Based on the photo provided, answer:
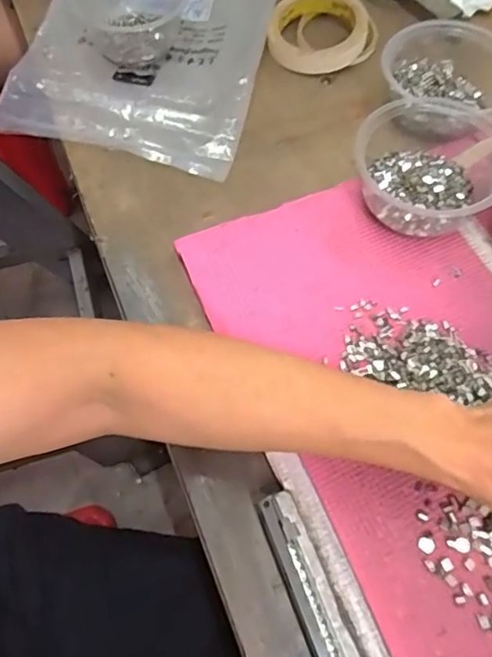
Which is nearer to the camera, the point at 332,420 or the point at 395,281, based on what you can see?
the point at 332,420

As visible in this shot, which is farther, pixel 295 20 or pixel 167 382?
pixel 295 20

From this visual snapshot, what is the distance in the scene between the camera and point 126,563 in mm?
573

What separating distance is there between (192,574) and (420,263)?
36.9 cm

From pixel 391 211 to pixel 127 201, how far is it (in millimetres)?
220

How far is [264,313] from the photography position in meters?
0.43

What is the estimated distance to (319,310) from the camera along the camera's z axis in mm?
431

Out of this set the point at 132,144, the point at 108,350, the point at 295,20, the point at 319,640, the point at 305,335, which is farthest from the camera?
the point at 295,20

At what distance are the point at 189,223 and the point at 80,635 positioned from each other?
385 millimetres

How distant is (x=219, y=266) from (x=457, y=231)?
192mm

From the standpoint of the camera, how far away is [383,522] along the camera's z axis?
0.38 meters

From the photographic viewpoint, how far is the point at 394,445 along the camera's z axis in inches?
13.24

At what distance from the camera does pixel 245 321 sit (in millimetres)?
428

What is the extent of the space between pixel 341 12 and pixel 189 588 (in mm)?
594

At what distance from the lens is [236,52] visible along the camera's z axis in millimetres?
534

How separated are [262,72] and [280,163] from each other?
0.11m

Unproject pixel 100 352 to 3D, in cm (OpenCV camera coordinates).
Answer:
(-8.0, 1.2, 30.8)

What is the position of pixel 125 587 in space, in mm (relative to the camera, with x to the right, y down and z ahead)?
(-116, 243, 559)

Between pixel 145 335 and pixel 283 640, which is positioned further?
pixel 283 640

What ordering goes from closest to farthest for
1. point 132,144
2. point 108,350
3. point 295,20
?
point 108,350
point 132,144
point 295,20

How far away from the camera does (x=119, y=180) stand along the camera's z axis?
482 millimetres

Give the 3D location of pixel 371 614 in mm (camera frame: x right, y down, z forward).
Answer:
(73, 168, 363)

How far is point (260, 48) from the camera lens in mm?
527
